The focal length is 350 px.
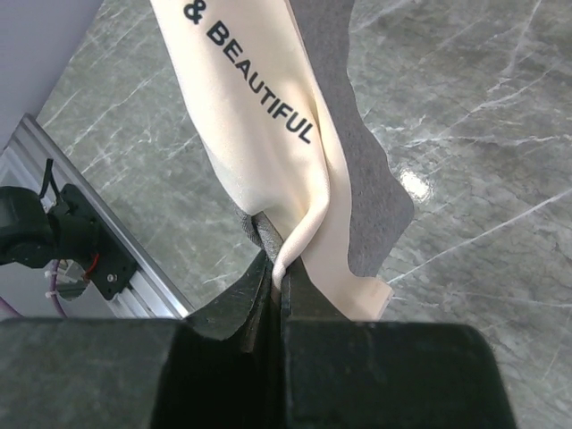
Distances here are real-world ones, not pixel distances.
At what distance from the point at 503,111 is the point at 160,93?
436 mm

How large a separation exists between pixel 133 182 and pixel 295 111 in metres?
0.450

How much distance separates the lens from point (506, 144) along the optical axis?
32.5 centimetres

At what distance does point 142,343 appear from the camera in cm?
3.3

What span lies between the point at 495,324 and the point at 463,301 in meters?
0.032

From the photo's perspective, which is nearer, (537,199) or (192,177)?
(537,199)

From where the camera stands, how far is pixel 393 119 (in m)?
0.369

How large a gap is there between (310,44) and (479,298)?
293 millimetres

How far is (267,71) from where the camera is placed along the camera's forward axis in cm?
11.5

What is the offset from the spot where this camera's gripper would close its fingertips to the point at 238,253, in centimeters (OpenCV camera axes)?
(-6.0, 3.1, 27.5)

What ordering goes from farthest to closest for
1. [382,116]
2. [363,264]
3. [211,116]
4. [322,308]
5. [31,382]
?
[382,116] → [363,264] → [211,116] → [322,308] → [31,382]

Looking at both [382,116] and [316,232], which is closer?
[316,232]

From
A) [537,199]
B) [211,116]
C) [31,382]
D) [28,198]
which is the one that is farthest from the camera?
[28,198]

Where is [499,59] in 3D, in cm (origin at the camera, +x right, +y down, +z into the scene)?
(20.0, -14.8, 33.6)

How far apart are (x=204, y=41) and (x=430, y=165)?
293 millimetres

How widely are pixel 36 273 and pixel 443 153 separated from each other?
0.626 metres

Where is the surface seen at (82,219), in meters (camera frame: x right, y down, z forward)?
(-0.300, 0.010, 0.498)

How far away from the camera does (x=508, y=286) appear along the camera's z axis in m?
0.311

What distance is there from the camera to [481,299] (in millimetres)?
318

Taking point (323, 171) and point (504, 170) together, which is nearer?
point (323, 171)

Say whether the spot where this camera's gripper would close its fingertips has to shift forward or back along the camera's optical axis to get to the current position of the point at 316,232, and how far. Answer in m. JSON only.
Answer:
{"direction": "back", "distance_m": 0.023}

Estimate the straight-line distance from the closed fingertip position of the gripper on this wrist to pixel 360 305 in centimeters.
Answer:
4.3

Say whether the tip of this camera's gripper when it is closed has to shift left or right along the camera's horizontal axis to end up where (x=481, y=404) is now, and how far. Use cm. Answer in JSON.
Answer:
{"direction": "right", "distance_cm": 2.1}

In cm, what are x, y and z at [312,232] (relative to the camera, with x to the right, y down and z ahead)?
(0.7, 0.7, 12.2)

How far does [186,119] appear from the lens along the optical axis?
0.481 meters

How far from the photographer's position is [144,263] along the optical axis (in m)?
0.477

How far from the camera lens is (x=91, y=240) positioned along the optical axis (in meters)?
0.492
